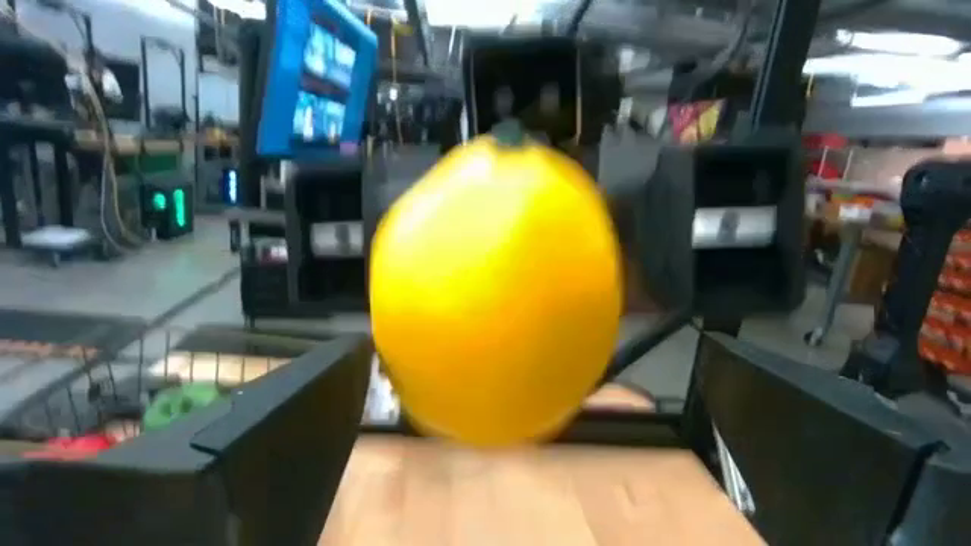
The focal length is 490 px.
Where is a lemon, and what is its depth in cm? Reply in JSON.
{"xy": [495, 288], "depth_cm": 8.3}
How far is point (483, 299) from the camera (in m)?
0.083
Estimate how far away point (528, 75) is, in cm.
19.5
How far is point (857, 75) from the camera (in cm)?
440.9
